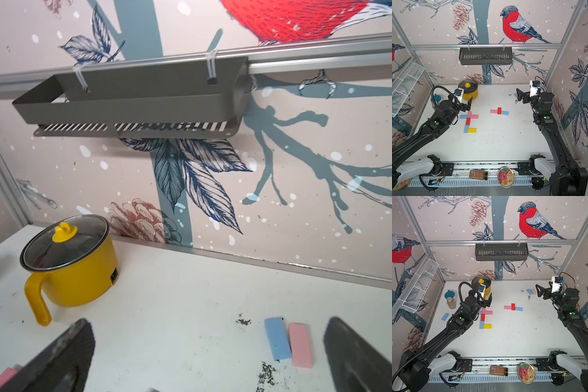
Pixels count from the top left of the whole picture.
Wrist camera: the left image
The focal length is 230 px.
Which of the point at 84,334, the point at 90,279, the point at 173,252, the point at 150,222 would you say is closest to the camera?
the point at 84,334

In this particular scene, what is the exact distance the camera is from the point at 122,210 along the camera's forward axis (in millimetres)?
706

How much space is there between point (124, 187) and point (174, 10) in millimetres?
406

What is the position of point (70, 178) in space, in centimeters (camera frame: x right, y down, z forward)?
(-37.4, -4.9, 72.1)

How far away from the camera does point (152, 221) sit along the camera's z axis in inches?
26.70

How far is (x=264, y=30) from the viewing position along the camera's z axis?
0.38 meters

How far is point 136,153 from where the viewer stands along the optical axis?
59.7 centimetres

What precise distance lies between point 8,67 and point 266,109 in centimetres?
63.7

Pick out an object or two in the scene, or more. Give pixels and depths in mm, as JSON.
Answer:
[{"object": "pink brick", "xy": [300, 346], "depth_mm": 381}]

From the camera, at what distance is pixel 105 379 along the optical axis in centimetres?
39.8

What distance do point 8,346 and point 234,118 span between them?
57.8cm

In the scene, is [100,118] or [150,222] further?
[150,222]

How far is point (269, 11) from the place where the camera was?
368mm

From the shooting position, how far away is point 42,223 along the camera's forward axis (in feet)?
2.83

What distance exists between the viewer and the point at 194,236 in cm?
64.8

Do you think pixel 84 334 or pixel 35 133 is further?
pixel 35 133

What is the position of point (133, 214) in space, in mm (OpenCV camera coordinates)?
(-179, 51, 694)

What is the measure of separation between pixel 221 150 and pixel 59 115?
0.30m
